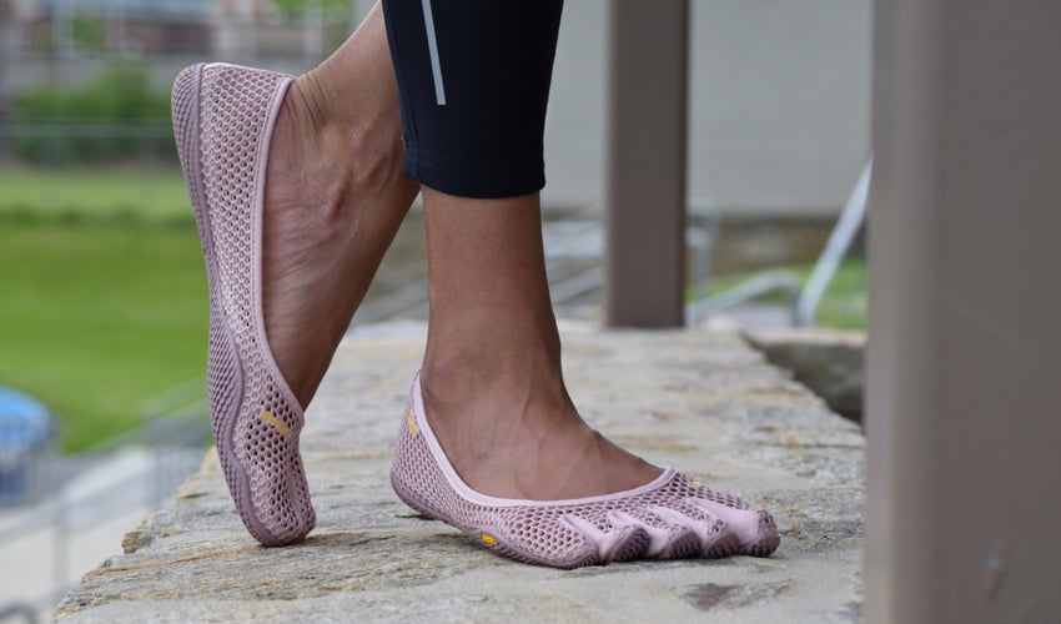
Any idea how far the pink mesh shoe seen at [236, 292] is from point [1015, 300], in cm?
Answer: 43.1
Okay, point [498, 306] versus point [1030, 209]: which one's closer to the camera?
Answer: point [1030, 209]
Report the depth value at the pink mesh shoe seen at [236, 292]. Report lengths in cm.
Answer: 103.1
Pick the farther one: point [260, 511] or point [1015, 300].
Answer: point [260, 511]
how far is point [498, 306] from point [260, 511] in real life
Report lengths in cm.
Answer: 15.5
